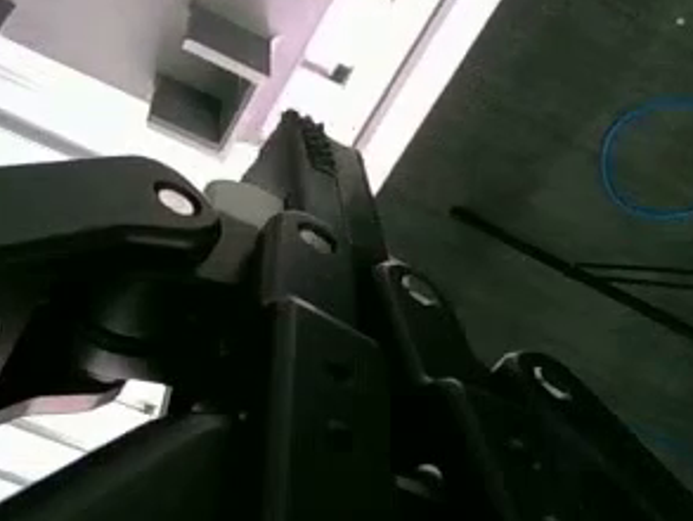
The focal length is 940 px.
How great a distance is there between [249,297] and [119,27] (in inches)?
6.26

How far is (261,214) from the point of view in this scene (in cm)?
14.0

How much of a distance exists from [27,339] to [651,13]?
124.6 cm

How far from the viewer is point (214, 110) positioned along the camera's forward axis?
10.01 inches

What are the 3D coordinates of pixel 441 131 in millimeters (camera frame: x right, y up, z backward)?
(127, 176, -1301)

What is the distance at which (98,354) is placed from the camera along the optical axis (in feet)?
0.364

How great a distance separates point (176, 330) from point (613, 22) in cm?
121.4

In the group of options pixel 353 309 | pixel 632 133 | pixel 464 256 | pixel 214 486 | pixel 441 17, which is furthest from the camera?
pixel 464 256

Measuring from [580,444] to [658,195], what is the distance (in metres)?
1.352

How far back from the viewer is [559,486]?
0.097m

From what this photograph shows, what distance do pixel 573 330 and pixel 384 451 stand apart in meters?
1.481

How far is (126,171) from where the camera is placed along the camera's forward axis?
121mm

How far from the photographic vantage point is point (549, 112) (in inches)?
51.00

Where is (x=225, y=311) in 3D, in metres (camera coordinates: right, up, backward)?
(-0.015, -0.006, -0.116)

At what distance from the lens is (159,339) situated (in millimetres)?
114

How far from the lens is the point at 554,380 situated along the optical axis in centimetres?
12.8

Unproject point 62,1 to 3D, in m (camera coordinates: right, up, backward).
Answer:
(-0.076, 0.069, -0.243)

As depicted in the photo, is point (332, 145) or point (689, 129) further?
point (689, 129)

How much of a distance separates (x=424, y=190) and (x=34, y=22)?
3.702 feet

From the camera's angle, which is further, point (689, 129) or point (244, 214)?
point (689, 129)

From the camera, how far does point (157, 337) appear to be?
0.114 m

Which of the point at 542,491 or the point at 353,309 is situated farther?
the point at 353,309

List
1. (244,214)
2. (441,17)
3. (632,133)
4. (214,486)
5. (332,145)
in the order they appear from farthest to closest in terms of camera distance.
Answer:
(632,133)
(441,17)
(332,145)
(244,214)
(214,486)
